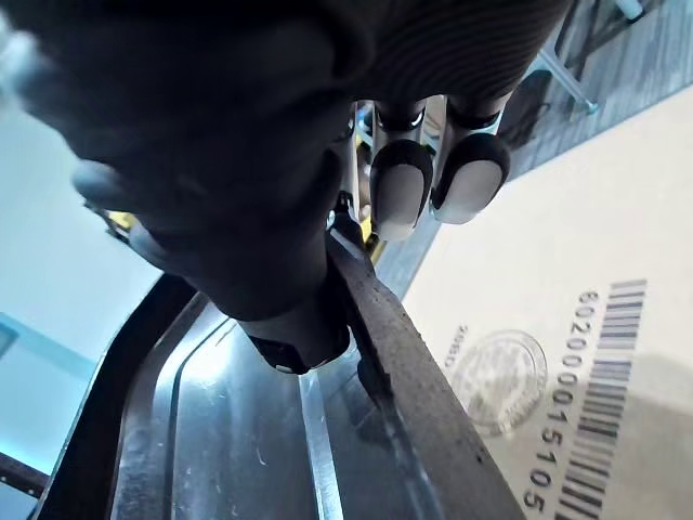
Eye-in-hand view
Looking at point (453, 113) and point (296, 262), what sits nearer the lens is point (296, 262).
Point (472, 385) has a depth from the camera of 22.1 cm.
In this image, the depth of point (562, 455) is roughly 14.8 cm.
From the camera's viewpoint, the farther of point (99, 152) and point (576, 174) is point (576, 174).
